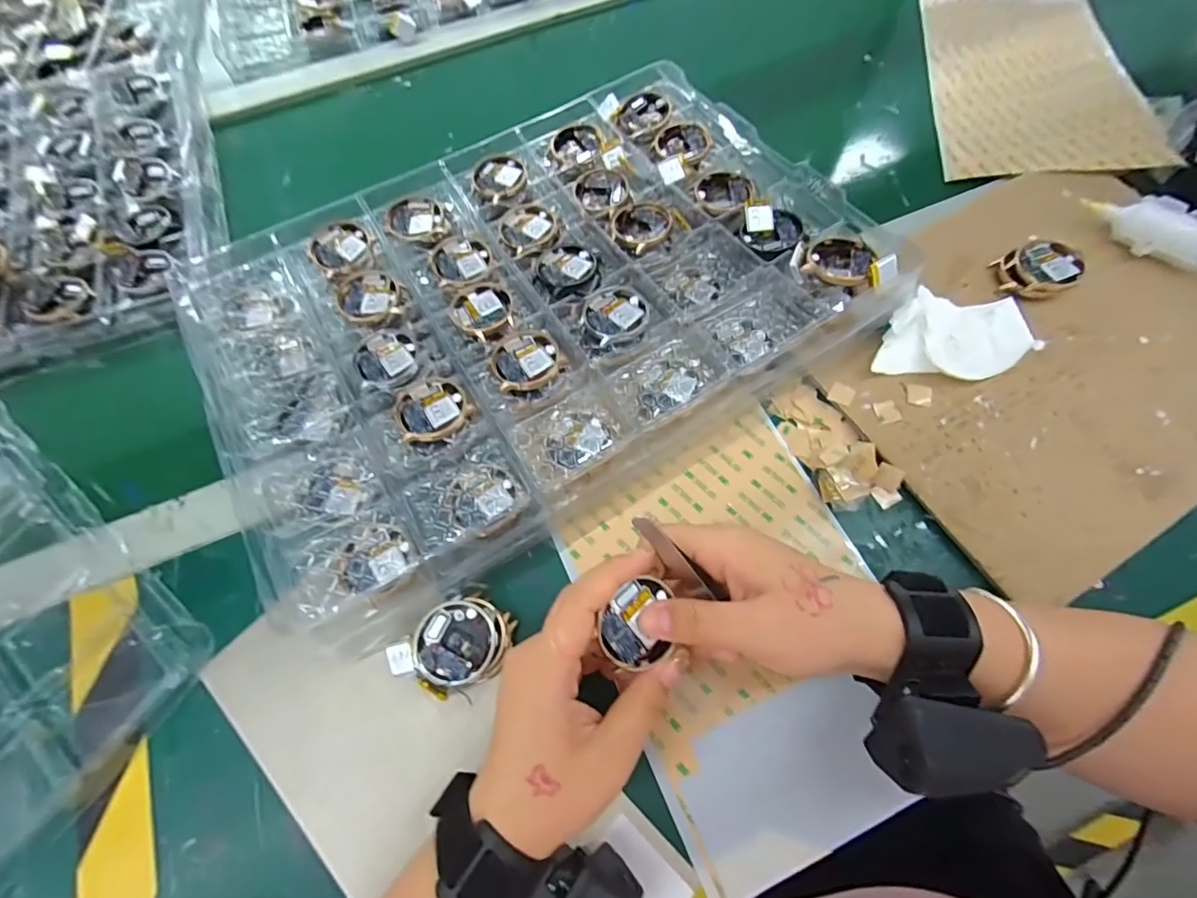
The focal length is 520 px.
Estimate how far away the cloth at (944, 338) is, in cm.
35.9
